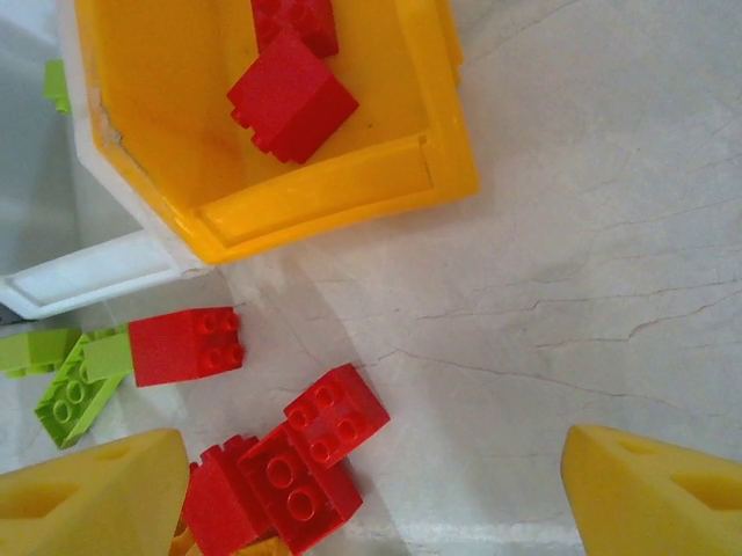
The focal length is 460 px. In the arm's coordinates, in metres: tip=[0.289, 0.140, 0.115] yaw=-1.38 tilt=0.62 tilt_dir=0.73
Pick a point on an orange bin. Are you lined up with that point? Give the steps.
Orange bin: at (336, 191)
Spot straight below the gripper: (459, 378)
Offset right in the image ~ -0.036 m
Offset up in the image ~ 0.073 m
Image right, in the arm's axes = (cos(yaw), sin(yaw)) = (cos(-1.38), sin(-1.38)) = (0.190, -0.982)
Image up, in the arm's axes = (-sin(yaw), cos(yaw)) = (0.982, 0.190)
Move = offset right * image right + offset up * image up = -0.036 * (0.190, -0.982) + 0.073 * (0.982, 0.190) = (0.065, 0.049) m
Goal = tip + move = (0.289, 0.140) + (0.065, 0.049) = (0.354, 0.189) m
Distance to move = sqrt(0.065**2 + 0.049**2) = 0.081 m
Lined up (within 0.02 m)? 0.081 >= 0.02, so no
